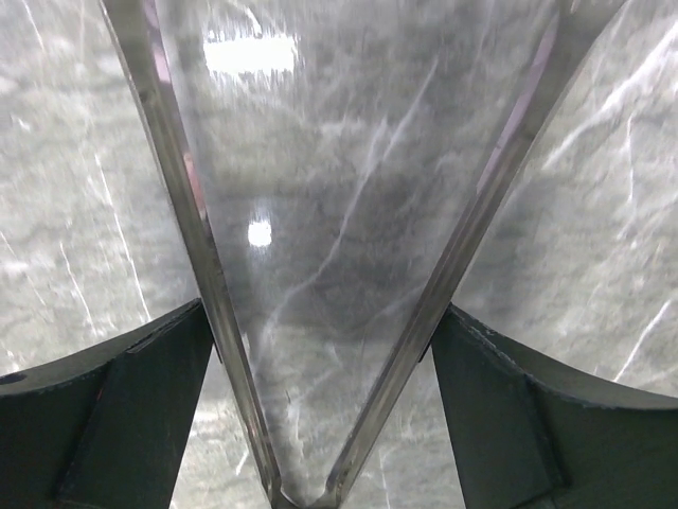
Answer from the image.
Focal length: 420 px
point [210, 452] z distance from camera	7.2 inches.
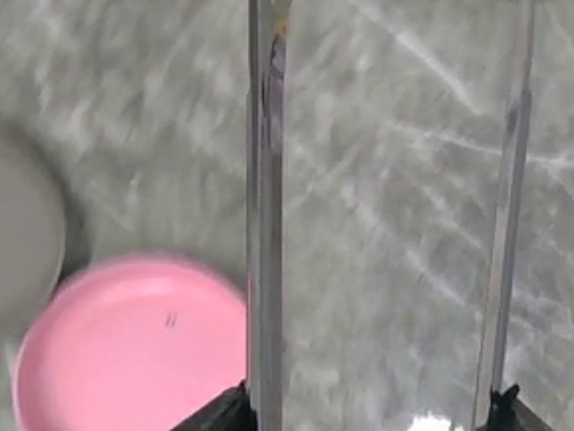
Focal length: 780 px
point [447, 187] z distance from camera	15.5 inches.
